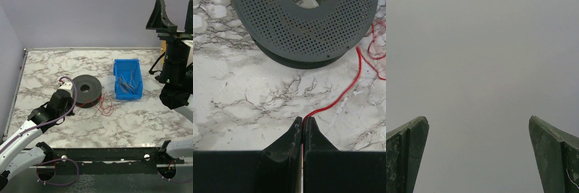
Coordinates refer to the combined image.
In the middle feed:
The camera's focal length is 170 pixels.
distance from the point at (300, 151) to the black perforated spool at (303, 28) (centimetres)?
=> approx 19.0 centimetres
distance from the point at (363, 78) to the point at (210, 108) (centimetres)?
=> approx 26.2 centimetres
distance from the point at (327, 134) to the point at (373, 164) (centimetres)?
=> approx 27.4 centimetres
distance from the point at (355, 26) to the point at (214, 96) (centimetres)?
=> approx 24.0 centimetres
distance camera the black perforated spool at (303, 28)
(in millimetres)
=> I'd say 230 millimetres.
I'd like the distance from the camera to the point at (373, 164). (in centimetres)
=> Its depth is about 3.0 centimetres.
